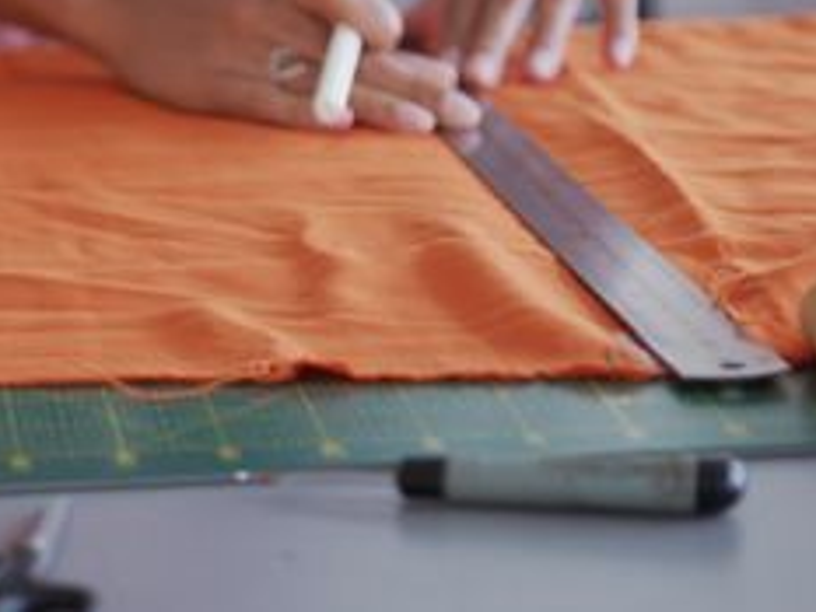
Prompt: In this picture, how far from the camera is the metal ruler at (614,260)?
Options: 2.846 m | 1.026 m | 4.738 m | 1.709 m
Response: 1.709 m

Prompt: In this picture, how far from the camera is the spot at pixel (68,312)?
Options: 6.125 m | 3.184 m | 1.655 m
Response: 1.655 m

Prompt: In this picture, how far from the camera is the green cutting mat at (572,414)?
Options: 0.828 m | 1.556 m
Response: 1.556 m

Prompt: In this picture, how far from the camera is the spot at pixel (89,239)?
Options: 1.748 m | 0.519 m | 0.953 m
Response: 1.748 m

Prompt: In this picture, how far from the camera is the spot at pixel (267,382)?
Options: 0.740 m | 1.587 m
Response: 1.587 m

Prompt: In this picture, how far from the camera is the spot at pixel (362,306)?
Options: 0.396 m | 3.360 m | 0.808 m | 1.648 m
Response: 1.648 m

